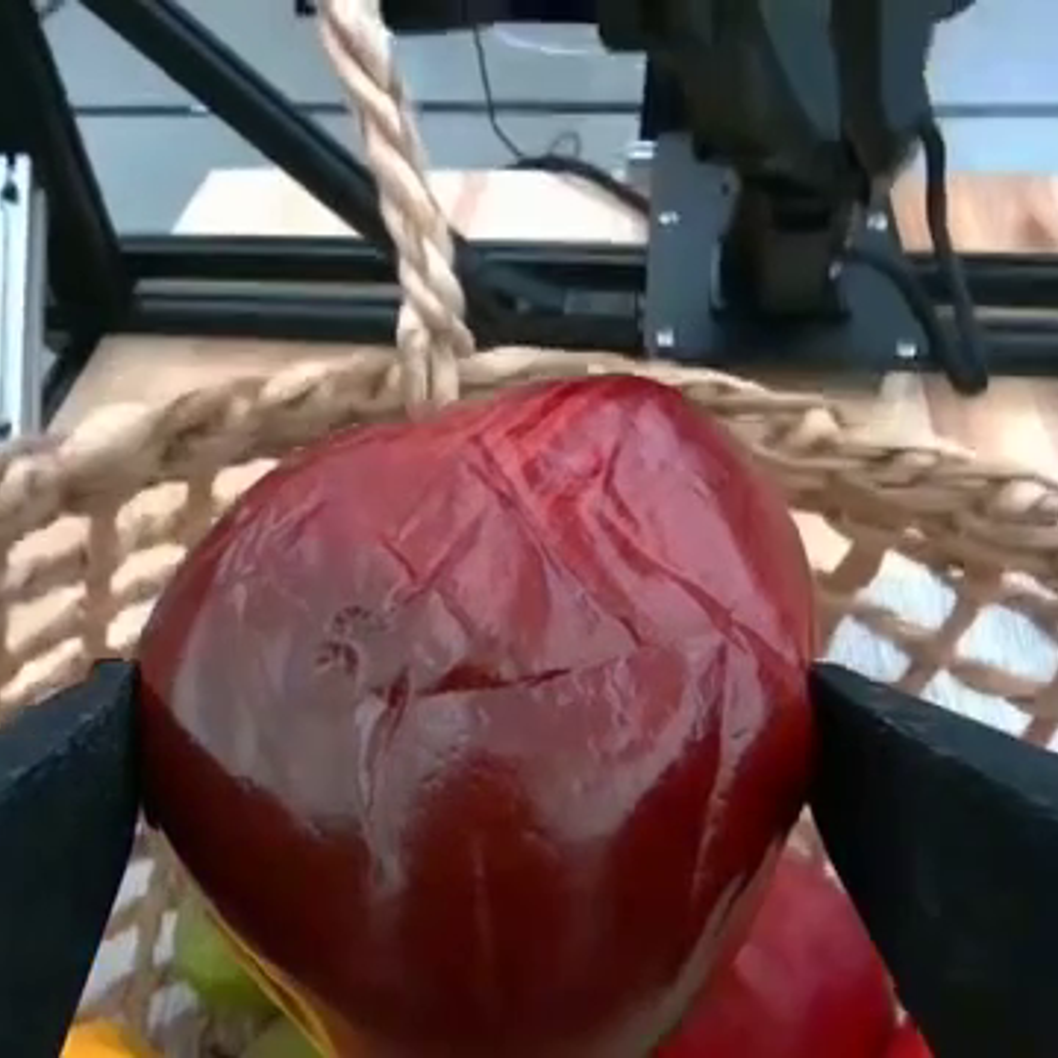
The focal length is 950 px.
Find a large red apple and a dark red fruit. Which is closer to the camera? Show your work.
Large red apple: pixel (474, 650), depth ≈ 8.6 cm
Dark red fruit: pixel (794, 1003), depth ≈ 19.8 cm
Comparison: 8.6 < 19.8
Closer: large red apple
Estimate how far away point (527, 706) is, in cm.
8.4
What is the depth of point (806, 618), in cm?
9.8
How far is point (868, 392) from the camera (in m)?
0.45
